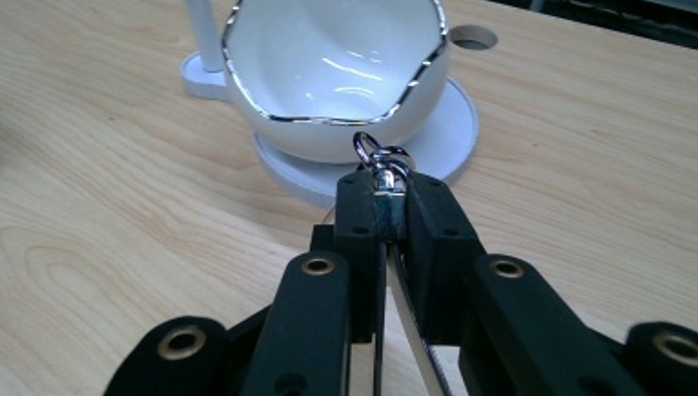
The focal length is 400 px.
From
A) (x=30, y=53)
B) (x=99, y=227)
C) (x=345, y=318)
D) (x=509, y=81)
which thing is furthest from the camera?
(x=30, y=53)

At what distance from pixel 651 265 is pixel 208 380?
0.266 metres

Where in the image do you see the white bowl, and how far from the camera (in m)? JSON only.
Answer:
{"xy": [336, 55], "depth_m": 0.290}

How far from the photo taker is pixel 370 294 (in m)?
0.082

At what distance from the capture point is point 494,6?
433 mm

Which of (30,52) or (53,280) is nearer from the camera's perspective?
(53,280)

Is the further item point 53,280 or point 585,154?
point 585,154

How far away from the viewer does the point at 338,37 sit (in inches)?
11.24

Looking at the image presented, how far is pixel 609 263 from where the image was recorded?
23.1cm

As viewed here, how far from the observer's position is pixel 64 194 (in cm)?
27.3

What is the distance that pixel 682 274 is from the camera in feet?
0.740

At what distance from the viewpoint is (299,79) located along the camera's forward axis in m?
0.287

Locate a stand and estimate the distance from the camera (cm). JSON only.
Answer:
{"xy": [445, 132], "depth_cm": 28.3}

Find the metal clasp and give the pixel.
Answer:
(385, 166)

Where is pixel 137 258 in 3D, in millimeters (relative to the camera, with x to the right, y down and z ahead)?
(-127, 36, 240)

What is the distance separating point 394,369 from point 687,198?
232 millimetres

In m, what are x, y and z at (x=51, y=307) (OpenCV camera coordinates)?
(-0.164, 0.060, 0.222)

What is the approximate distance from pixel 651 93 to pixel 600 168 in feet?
0.385

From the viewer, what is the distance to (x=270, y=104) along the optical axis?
273 mm

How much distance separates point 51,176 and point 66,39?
20.4 centimetres
